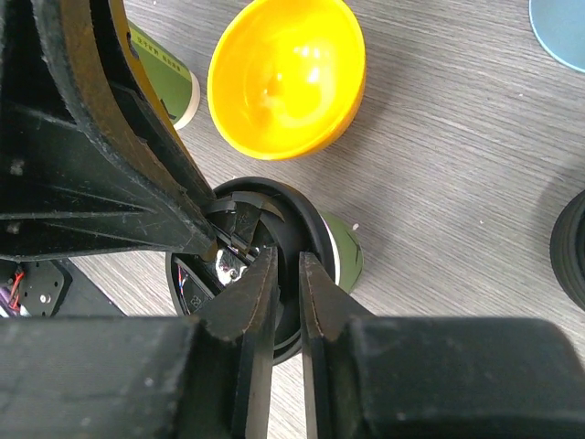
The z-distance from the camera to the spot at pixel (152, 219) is 134 millimetres.
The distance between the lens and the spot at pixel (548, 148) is 213 millimetres.
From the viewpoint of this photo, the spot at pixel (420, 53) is 247 millimetres away.
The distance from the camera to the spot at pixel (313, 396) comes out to 62 millimetres.
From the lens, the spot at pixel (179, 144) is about 145 millimetres away.
